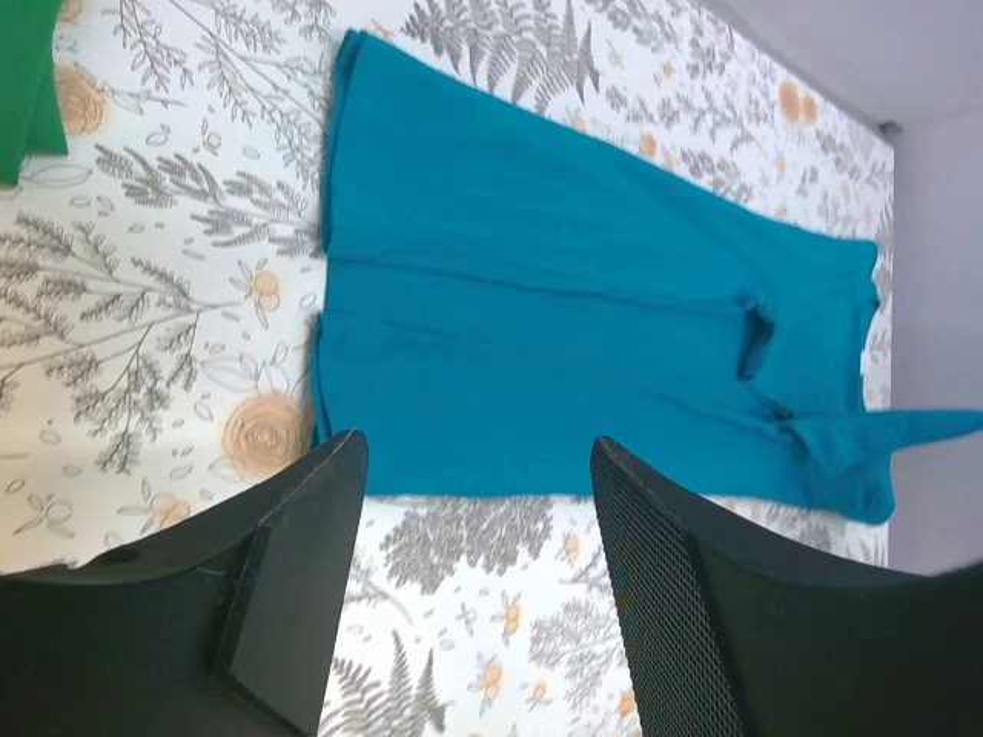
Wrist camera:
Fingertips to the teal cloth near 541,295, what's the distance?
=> I estimate 24.2 centimetres.
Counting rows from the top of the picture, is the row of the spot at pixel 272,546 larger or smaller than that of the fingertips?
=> The row number is larger for the spot at pixel 272,546.
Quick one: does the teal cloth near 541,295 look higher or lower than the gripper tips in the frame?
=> In the frame, the teal cloth near 541,295 appears higher than the gripper tips.
